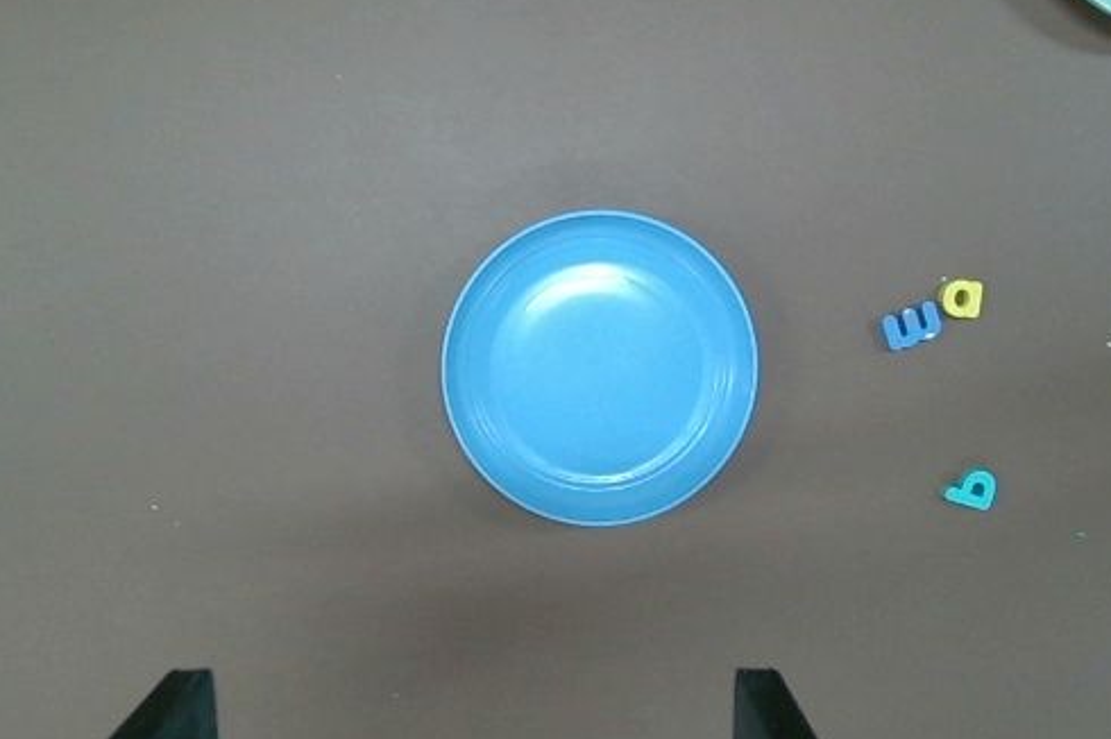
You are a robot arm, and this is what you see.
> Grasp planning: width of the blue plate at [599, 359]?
I'd put it at 0.196 m.
